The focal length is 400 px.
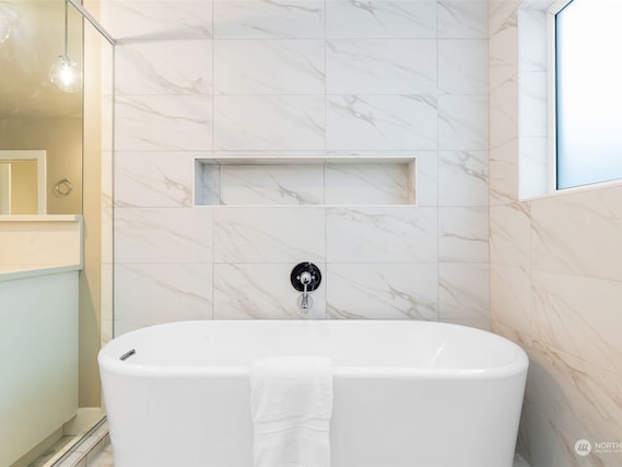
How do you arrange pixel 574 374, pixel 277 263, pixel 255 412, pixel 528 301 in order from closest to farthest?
pixel 255 412 < pixel 574 374 < pixel 528 301 < pixel 277 263

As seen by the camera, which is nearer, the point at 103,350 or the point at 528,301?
the point at 103,350

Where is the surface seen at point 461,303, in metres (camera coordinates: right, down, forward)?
(0.82, 0.38, 2.20)

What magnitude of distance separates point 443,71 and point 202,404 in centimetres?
201

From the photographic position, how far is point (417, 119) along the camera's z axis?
219cm

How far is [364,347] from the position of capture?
6.78ft

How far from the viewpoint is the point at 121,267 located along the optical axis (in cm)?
218

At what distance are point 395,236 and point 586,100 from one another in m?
1.03

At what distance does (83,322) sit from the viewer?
6.78 ft

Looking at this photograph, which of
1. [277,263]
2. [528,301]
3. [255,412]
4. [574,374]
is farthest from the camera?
[277,263]

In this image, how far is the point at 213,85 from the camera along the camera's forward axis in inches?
86.1

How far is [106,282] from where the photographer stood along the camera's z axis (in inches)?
84.6

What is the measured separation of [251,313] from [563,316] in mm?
1451

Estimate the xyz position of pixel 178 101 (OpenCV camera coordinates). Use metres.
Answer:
(-0.72, -0.72, 2.18)

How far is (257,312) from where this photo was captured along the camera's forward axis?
2.19 m

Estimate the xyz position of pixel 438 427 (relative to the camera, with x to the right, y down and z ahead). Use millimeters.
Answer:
(420, 635, 1319)

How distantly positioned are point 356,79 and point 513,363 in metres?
1.59

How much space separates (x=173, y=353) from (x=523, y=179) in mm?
1884

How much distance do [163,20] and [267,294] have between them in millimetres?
1613

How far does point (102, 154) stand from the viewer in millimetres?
2158

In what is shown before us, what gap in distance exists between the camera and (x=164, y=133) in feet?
7.16

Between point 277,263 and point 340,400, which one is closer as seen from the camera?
point 340,400

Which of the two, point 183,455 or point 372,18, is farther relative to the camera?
point 372,18
